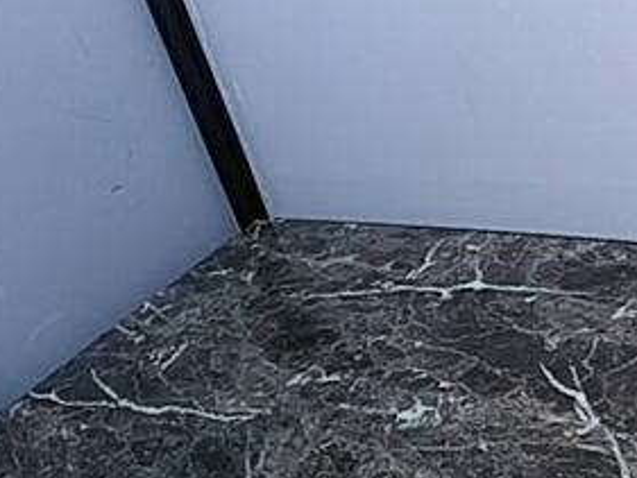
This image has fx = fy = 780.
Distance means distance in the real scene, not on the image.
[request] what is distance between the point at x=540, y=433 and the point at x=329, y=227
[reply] approx. 16.8 inches
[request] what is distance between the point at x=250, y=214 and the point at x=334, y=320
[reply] approx. 13.2 inches
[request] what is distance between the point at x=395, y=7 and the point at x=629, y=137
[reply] approx. 9.4 inches
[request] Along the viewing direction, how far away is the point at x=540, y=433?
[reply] approx. 17.8 inches
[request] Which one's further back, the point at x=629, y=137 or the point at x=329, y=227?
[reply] the point at x=329, y=227
